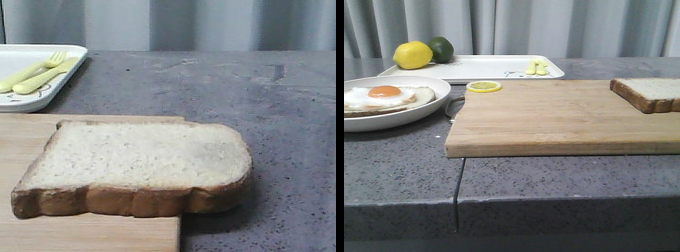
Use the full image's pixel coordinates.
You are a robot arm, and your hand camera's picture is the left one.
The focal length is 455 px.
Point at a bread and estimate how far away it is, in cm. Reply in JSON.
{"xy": [137, 167], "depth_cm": 27.9}
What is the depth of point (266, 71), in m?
0.608
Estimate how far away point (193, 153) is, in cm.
29.7
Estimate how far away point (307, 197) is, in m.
0.311
